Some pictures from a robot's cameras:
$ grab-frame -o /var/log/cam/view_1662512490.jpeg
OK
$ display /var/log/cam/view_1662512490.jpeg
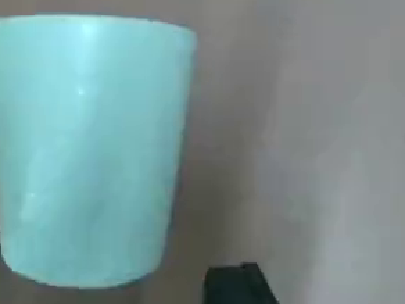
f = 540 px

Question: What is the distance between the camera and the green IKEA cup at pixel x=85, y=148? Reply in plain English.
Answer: By my estimate, the green IKEA cup at pixel x=85, y=148 is 15.6 centimeters from the camera.

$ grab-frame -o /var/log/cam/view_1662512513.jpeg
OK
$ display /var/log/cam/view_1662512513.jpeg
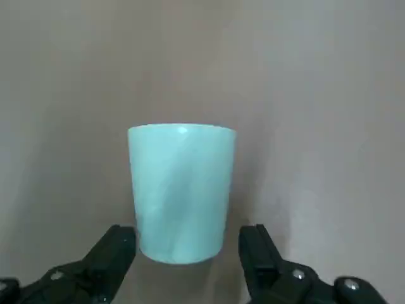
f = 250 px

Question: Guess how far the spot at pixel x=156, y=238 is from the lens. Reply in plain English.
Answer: The camera is separated from the spot at pixel x=156, y=238 by 14.2 centimeters.

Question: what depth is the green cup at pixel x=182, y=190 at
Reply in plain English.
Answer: By my estimate, the green cup at pixel x=182, y=190 is 14.1 centimeters from the camera.

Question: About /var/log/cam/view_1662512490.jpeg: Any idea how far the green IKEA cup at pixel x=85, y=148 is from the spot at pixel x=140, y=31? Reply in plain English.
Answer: The distance of the green IKEA cup at pixel x=85, y=148 from the spot at pixel x=140, y=31 is about 3.8 centimeters.

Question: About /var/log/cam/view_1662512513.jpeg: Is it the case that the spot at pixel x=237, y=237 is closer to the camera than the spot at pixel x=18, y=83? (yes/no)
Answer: yes

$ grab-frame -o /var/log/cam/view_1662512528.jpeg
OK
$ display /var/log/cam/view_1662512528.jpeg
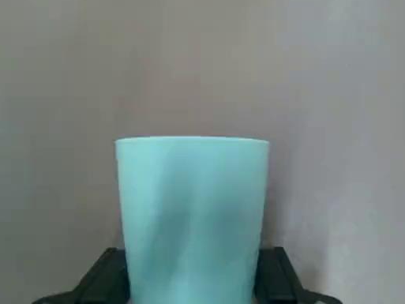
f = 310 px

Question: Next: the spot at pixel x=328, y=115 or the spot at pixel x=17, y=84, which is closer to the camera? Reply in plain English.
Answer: Of the spot at pixel x=328, y=115 and the spot at pixel x=17, y=84, the lower depth value goes to the spot at pixel x=328, y=115.

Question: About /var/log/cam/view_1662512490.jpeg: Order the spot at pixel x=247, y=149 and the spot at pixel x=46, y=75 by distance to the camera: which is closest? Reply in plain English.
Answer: Between the spot at pixel x=247, y=149 and the spot at pixel x=46, y=75, the lens is nearest to the spot at pixel x=46, y=75.

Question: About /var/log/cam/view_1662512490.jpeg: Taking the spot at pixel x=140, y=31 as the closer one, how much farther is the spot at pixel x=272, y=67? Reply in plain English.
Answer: With the spot at pixel x=140, y=31 set to zero depth, the spot at pixel x=272, y=67 sits at 6.7 centimeters.

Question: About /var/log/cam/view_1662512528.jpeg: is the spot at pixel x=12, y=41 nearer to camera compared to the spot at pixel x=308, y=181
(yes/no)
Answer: no

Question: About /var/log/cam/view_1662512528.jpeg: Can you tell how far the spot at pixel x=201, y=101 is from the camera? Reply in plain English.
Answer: From where the picture was taken, the spot at pixel x=201, y=101 is about 20.0 centimeters away.

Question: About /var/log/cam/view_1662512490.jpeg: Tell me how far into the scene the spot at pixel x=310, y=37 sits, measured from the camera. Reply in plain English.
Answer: By my estimate, the spot at pixel x=310, y=37 is 22.5 centimeters from the camera.

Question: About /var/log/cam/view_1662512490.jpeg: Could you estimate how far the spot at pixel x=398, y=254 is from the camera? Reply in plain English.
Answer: The distance between the lens and the spot at pixel x=398, y=254 is 21.9 centimeters.

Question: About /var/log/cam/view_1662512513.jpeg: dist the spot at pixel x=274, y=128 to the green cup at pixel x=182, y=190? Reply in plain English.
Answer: The distance of the spot at pixel x=274, y=128 from the green cup at pixel x=182, y=190 is about 10.7 centimeters.

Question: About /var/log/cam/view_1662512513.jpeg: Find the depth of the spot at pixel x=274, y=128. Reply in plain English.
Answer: The estimated depth of the spot at pixel x=274, y=128 from the camera is 20.8 centimeters.

